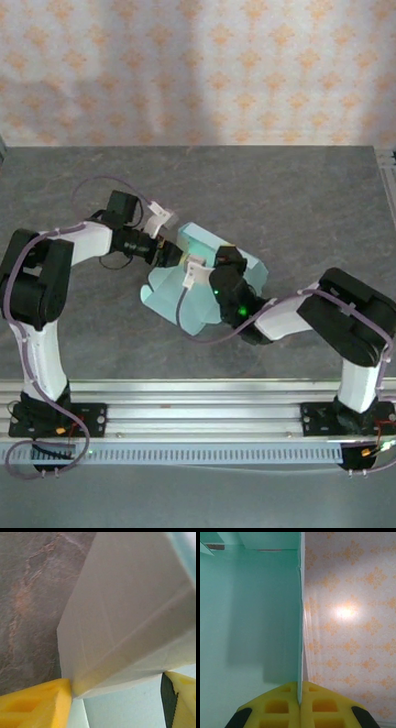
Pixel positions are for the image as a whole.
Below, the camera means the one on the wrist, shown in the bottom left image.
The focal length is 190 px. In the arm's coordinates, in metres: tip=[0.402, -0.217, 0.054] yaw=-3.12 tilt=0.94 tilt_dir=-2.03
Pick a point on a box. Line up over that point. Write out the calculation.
Box: pixel (130, 605)
Spot straight below the gripper: (115, 682)
Offset right in the picture ≈ -0.023 m (measured parallel to the ground, though from here the point appears right of the landing spot)
Offset up in the picture ≈ 0.020 m
Picture right, in the arm's axes = (cos(yaw), sin(yaw)) = (cos(-3.12), sin(-3.12)) = (-1.000, -0.022)
Picture up, in the arm's axes = (-sin(yaw), cos(yaw)) = (0.022, -1.000)
Move = offset right · picture right + offset up · picture up = -0.023 · (-1.000, -0.022) + 0.020 · (0.022, -1.000) = (0.023, -0.019) m
Target = tip + move = (0.402, -0.217) + (0.023, -0.019) = (0.425, -0.236) m
Length of the move = √(0.023² + (-0.019)²) = 0.030 m
Lined up already (within 0.02 m)? 0.030 ≥ 0.02, so no
